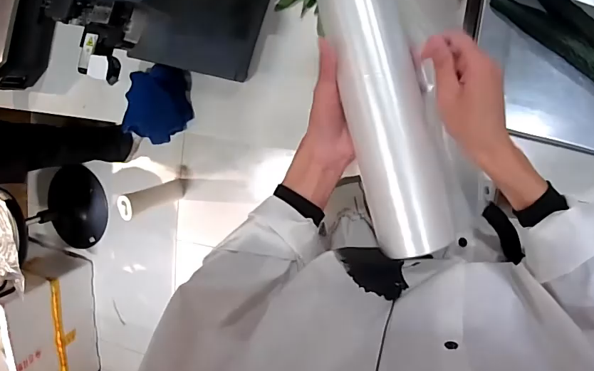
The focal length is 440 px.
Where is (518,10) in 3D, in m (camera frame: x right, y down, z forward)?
(0.295, -0.249, 0.514)

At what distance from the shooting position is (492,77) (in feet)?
1.184

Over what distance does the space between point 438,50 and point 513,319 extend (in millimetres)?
269

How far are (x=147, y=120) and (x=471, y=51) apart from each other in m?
0.633

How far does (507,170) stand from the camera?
0.368 metres

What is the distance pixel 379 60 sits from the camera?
0.414m

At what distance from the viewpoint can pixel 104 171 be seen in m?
1.727

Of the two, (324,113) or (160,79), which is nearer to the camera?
(324,113)

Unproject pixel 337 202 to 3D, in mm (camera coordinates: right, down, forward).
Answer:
(54, 23, 579)

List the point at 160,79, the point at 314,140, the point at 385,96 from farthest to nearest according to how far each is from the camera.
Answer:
the point at 160,79
the point at 314,140
the point at 385,96

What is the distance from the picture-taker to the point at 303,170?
0.478 meters

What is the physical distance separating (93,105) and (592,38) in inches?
36.33

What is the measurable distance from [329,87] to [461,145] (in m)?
0.144

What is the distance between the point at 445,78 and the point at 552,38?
0.259m

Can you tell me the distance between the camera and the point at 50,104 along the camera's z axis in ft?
2.883

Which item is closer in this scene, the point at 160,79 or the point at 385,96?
the point at 385,96

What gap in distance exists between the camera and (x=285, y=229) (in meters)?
0.442

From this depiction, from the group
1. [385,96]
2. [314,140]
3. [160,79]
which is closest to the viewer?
[385,96]

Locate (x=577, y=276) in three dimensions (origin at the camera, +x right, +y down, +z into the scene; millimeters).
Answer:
(262, 86, 345)

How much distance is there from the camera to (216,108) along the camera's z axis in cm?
83.2

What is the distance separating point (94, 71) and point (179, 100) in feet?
1.103

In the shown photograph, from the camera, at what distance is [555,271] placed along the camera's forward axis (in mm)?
350
